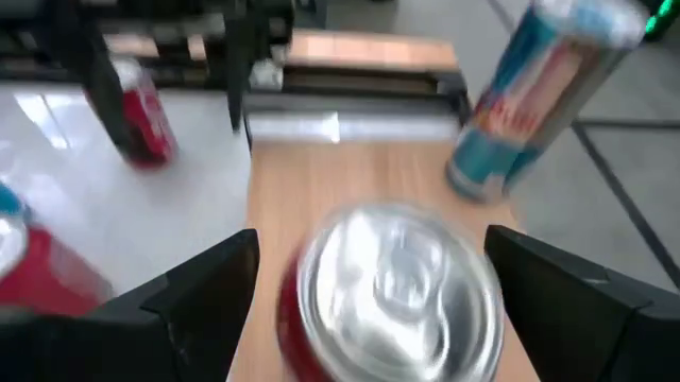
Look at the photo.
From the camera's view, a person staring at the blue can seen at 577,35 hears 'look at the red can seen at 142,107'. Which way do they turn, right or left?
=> Left
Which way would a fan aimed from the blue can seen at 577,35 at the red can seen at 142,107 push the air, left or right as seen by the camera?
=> Left
